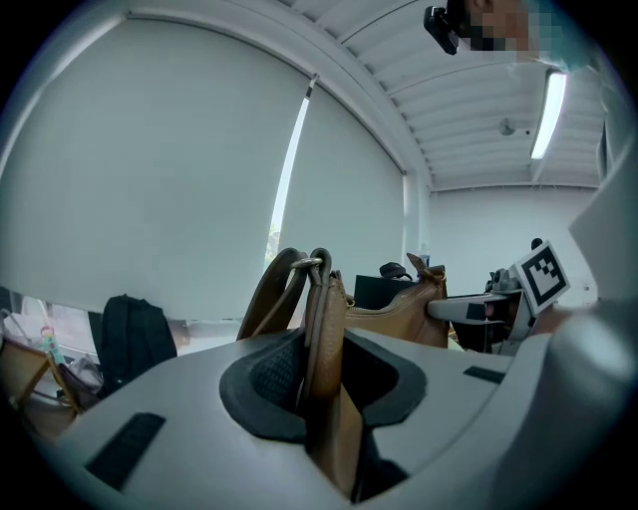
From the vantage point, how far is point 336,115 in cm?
103.7

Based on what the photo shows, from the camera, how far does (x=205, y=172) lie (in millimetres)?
521

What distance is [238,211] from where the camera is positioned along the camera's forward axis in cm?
64.3

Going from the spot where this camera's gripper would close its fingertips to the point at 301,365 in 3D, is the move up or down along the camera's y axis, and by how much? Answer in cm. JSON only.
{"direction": "down", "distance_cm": 2.2}

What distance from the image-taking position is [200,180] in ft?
1.684

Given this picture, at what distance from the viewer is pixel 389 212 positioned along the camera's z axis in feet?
5.420

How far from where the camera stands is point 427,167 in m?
2.220

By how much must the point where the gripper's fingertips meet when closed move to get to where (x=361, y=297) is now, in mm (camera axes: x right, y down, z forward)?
(205, 182, 649)

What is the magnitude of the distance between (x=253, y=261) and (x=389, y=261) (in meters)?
1.475

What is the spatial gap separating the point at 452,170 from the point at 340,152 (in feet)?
8.742

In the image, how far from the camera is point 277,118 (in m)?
0.713

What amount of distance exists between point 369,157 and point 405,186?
3.545ft

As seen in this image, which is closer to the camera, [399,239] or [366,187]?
[366,187]

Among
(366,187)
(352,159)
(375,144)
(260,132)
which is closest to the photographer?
(260,132)

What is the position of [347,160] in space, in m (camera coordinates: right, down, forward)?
(0.222, -0.771, 1.131)

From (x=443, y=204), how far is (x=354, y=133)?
259.4 cm

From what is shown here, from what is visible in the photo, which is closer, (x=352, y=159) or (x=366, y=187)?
(x=352, y=159)

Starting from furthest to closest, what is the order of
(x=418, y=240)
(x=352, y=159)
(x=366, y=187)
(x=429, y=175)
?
(x=429, y=175) > (x=418, y=240) > (x=366, y=187) > (x=352, y=159)

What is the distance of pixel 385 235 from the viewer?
1.572 meters

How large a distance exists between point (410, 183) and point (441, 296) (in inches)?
98.82

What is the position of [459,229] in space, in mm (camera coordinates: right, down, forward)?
(2705, -455, 2310)

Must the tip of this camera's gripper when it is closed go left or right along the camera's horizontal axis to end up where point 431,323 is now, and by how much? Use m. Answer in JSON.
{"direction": "right", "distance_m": 0.139}

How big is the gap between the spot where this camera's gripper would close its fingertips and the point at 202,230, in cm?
68.9

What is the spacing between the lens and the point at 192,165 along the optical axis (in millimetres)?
479

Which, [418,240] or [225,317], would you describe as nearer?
[225,317]

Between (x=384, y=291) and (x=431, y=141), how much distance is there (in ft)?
8.218

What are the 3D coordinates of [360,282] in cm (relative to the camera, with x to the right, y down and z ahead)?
(21.1, 15.9, 78.0)
